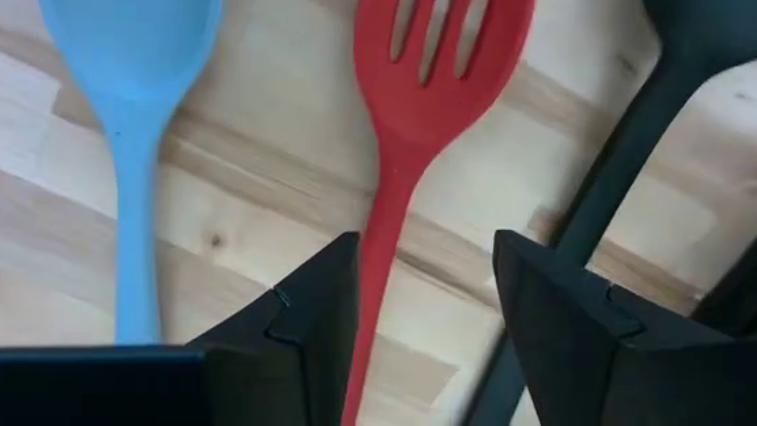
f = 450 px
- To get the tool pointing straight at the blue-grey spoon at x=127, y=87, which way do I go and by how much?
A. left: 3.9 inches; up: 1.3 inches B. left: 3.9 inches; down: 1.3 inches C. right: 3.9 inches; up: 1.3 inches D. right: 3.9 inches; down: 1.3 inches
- A.
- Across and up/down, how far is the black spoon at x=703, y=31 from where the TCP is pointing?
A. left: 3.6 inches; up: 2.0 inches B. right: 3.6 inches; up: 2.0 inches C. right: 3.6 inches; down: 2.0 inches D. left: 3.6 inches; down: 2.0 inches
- B.
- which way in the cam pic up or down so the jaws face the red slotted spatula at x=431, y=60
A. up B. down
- A.
